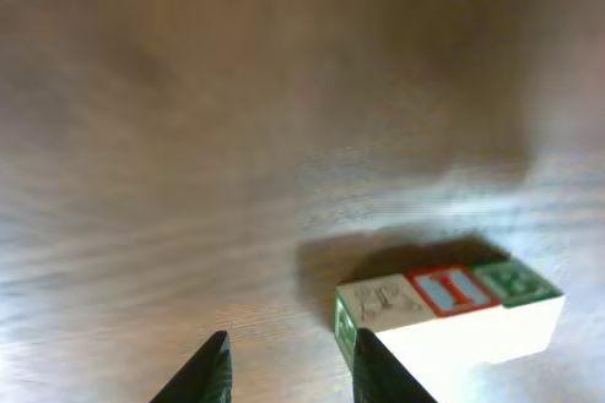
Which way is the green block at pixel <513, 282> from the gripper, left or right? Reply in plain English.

Right, no doubt.

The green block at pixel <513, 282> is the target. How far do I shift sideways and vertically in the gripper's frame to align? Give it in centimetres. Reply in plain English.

Shift 9.4cm right and 3.0cm down.

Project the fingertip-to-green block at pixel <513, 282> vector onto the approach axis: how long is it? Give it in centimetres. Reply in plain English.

6.9cm forward.

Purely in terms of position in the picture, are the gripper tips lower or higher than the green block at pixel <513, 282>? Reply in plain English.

In the picture, the gripper tips appear lower than the green block at pixel <513, 282>.

